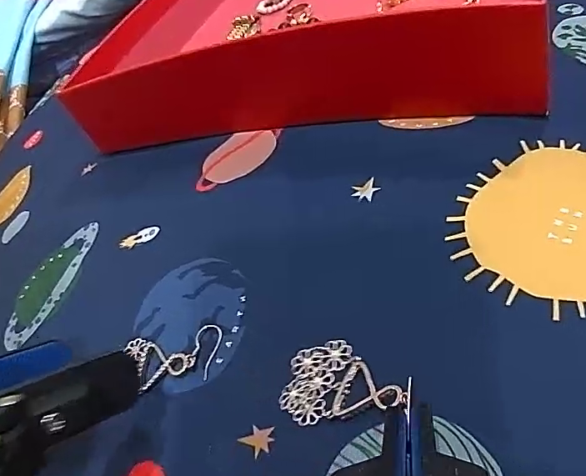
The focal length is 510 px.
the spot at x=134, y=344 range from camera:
189 millimetres
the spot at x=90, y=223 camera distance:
252 millimetres
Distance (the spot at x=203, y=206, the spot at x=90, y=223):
74 millimetres
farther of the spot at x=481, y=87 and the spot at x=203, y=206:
The spot at x=203, y=206
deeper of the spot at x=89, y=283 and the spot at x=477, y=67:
The spot at x=89, y=283
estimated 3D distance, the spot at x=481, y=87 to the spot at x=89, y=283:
184 millimetres
